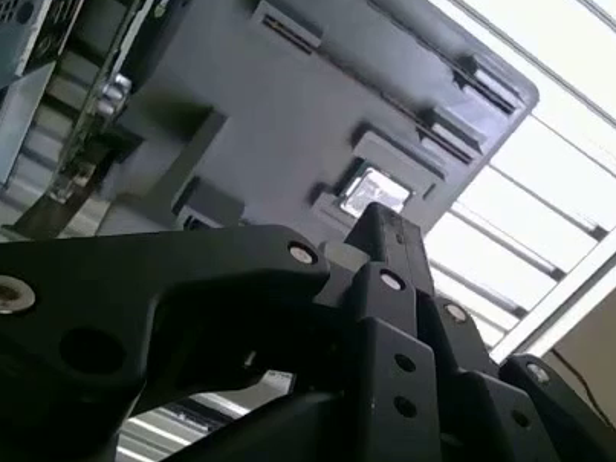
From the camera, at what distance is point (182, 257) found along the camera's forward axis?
9.7cm

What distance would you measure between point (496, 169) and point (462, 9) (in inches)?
3.86

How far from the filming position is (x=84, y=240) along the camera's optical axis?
0.297 ft

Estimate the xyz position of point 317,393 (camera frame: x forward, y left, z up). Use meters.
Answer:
(0.089, -0.001, -0.024)

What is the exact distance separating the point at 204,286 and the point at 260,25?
0.25 m

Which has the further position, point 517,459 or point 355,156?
point 355,156

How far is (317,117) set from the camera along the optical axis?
35.4 cm

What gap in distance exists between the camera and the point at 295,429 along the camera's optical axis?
0.259 feet

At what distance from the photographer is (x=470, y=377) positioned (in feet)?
0.31

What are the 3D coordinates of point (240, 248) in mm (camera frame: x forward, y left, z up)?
(106, 11, -3)

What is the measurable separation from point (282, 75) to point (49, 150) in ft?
0.51

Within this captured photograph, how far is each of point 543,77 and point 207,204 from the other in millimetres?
209

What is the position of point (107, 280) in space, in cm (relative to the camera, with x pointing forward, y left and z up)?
(8.5, 2.7, -0.7)

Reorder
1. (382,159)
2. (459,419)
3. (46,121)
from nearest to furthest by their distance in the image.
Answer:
(459,419) < (382,159) < (46,121)

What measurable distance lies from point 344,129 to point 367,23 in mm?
61

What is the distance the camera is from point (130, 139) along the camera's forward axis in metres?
0.37

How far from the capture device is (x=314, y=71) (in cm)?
34.2

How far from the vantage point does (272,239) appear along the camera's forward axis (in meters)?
0.11

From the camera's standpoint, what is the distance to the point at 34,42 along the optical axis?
30.0 centimetres

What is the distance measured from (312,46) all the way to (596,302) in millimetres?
265

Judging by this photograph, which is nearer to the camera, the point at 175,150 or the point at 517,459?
the point at 517,459

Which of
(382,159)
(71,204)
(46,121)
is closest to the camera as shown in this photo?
(71,204)
